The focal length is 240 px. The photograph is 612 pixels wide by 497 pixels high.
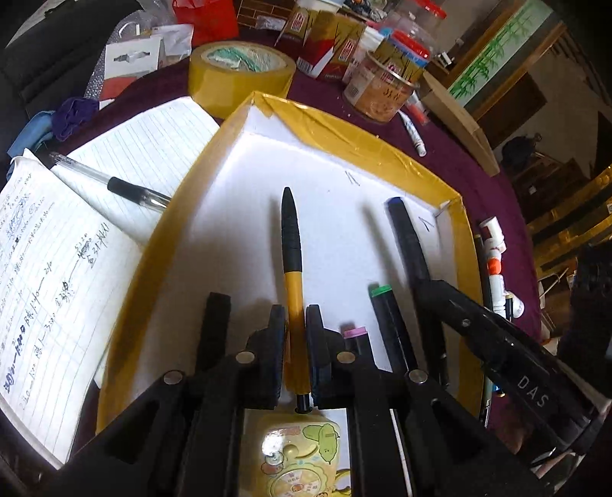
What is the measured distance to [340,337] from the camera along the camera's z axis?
0.307 feet

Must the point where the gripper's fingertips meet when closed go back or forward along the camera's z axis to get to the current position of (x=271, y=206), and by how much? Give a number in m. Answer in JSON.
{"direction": "forward", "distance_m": 0.027}

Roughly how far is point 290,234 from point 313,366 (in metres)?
0.075

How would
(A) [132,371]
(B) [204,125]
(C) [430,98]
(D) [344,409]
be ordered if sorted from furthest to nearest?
1. (C) [430,98]
2. (B) [204,125]
3. (D) [344,409]
4. (A) [132,371]

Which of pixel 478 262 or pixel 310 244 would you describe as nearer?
pixel 310 244

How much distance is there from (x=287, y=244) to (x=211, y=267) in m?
0.045

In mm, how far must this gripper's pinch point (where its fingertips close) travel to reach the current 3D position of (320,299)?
22

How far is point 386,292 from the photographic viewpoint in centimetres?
15.0

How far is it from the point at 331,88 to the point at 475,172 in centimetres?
37.0

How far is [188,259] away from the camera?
124 mm

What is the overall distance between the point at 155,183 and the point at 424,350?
0.220 metres

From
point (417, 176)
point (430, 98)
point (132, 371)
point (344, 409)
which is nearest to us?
point (132, 371)

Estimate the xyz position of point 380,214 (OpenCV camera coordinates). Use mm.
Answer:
(74, -32, 193)

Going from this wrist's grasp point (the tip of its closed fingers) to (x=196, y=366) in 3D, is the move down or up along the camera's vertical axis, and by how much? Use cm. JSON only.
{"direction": "down", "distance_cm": 2.2}

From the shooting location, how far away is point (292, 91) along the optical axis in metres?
0.240

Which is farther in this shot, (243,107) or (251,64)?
(251,64)

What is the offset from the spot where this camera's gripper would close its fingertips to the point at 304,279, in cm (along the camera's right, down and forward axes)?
(0.7, -1.8, 1.5)

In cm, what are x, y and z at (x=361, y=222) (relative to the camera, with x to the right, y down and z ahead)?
(5.3, -2.3, 18.1)

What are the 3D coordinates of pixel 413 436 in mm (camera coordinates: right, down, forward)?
(33, 51, 44)

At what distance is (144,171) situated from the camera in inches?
5.30

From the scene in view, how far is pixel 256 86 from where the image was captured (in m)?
0.165

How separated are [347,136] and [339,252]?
0.326ft

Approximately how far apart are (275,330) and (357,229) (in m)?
0.111

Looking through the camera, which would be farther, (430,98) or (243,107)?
(430,98)

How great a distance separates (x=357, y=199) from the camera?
19.0 centimetres

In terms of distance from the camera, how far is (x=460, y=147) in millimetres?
406

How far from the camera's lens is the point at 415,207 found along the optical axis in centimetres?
21.7
